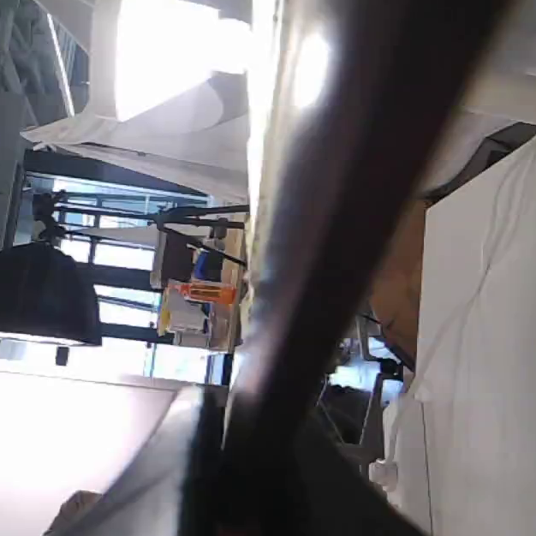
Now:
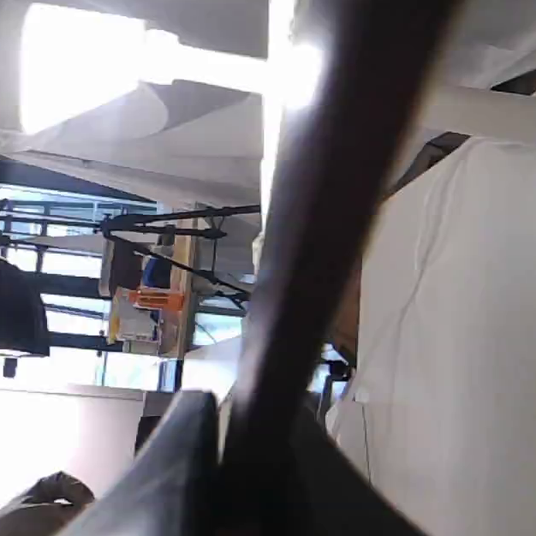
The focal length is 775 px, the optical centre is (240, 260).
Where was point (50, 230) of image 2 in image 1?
[103, 222]
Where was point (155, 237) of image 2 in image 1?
[207, 230]
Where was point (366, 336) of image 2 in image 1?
[426, 334]
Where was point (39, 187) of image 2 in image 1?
[94, 180]
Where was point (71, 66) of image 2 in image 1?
[158, 53]
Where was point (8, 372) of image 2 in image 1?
[60, 361]
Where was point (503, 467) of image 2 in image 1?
out of view
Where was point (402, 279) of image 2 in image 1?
[464, 276]
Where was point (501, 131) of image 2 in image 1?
out of view
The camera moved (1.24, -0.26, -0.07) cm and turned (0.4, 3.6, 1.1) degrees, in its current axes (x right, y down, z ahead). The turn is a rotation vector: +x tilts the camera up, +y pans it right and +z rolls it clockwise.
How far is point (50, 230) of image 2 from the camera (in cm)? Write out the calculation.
Same point in image 1: (103, 222)
Lens distortion: small
With the camera's turn undone = (103, 222) rotated by (-0.4, -3.6, -1.1) degrees = (52, 230)
Disparity in x = 52 - 50 = 2 px, too small to triangulate
Depth by eye ≈ 470.5 cm
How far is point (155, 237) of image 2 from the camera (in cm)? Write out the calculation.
Same point in image 1: (207, 230)
Lens distortion: small
With the camera's turn undone = (207, 230) rotated by (-0.4, -3.6, -1.1) degrees = (158, 236)
Disparity in x = 158 - 155 = 3 px, too small to triangulate
Depth by eye ≈ 351.0 cm
